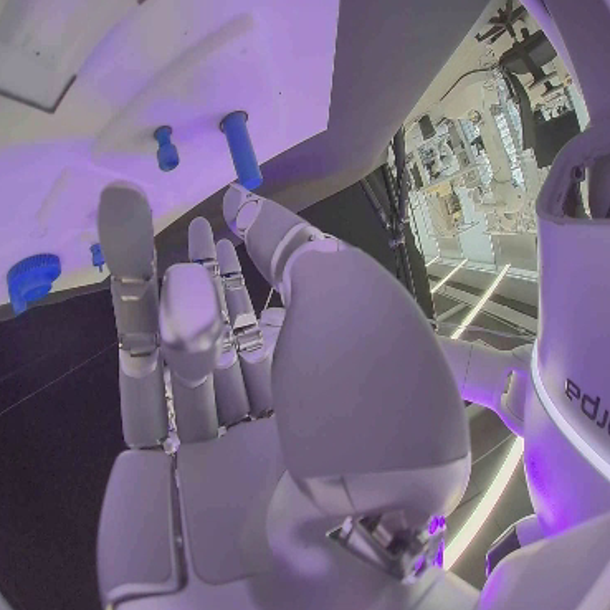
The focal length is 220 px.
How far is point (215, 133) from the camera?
0.437 ft

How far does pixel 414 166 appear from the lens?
2.682 metres

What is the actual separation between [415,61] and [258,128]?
0.161 m

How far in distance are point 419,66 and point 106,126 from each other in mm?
264

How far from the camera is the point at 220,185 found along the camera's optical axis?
0.745 feet

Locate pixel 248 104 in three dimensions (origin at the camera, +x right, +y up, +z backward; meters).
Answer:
(-0.038, 0.111, -0.125)

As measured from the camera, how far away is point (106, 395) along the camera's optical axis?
58.5 centimetres

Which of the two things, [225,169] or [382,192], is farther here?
[382,192]

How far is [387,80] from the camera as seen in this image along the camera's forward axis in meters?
0.165

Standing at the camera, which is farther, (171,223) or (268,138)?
(171,223)

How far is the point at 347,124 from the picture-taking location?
230 mm

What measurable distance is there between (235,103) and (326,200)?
22.08 inches

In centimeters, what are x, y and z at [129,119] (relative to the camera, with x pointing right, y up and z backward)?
(-9.4, 7.8, -7.9)

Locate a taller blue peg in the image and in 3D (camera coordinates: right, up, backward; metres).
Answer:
(242, 146), at (-0.039, 0.080, -0.122)

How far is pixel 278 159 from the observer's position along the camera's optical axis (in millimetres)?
243

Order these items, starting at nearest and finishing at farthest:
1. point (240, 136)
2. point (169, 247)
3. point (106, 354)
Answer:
1. point (240, 136)
2. point (169, 247)
3. point (106, 354)

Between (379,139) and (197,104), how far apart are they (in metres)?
0.327

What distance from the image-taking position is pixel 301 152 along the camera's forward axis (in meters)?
0.254
